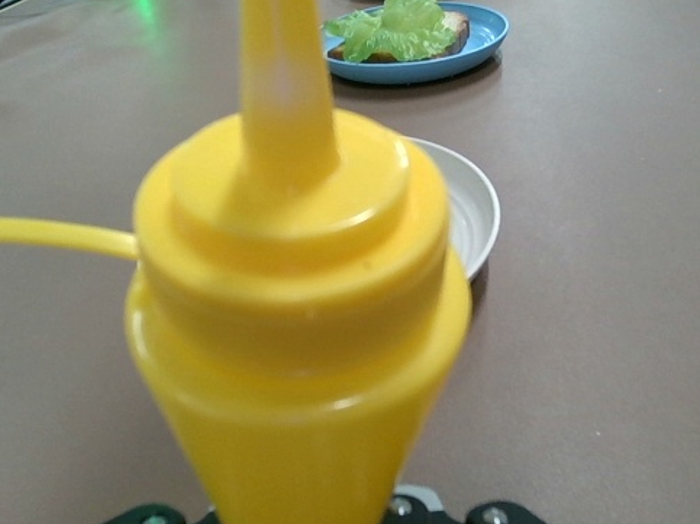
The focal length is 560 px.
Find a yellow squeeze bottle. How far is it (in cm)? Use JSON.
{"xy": [299, 303], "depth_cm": 5.9}
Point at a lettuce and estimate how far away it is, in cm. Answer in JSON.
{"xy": [407, 29], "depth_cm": 53.4}
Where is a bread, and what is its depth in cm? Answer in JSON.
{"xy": [457, 20], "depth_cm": 56.5}
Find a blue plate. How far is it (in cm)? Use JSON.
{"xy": [489, 25], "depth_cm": 56.7}
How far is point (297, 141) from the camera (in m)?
0.062
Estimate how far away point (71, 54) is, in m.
0.695
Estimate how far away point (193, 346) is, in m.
0.064
